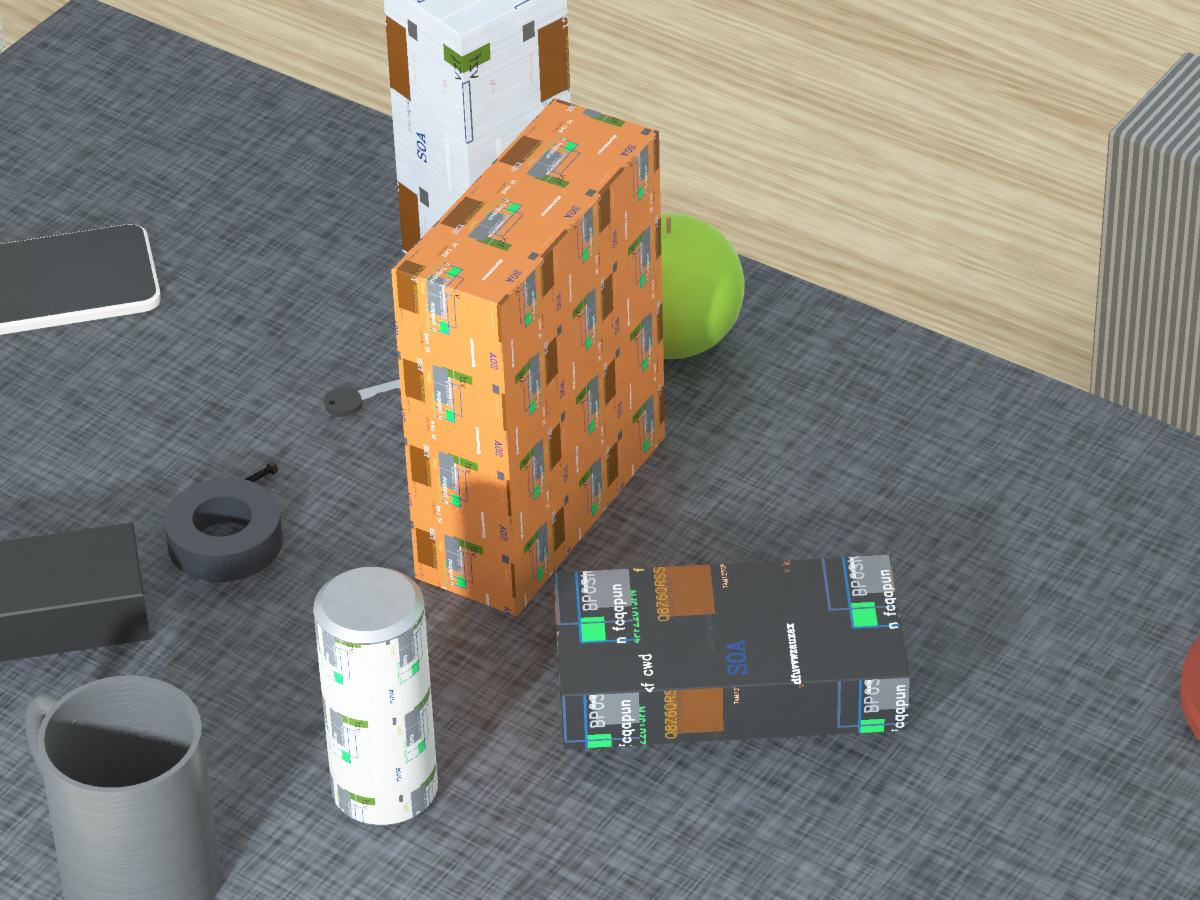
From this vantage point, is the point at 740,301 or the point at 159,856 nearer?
the point at 159,856

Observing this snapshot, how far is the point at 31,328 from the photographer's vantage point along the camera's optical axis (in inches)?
89.10

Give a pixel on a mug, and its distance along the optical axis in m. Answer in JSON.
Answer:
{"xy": [134, 822], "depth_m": 1.862}

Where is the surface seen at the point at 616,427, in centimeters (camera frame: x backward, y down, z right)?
(-211.6, -1.2, 0.9)

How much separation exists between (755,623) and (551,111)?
0.942 feet

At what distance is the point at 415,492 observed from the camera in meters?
2.057

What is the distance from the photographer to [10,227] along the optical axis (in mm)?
2338

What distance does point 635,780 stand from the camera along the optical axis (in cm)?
198.6

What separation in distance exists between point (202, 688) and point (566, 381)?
246 millimetres

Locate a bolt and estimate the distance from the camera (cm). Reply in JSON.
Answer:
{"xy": [264, 472], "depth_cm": 216.2}

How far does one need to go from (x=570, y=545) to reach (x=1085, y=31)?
76.55 inches

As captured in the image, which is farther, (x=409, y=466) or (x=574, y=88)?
(x=574, y=88)

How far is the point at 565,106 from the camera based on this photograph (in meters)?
2.059

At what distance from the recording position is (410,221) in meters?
2.286

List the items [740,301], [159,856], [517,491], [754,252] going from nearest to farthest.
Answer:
[159,856] < [517,491] < [740,301] < [754,252]

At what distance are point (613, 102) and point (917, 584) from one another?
1827 millimetres

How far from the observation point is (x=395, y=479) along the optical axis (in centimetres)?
216.1

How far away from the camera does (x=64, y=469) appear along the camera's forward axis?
85.61 inches

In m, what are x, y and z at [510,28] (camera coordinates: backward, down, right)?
(-2.169, -0.231, -0.049)
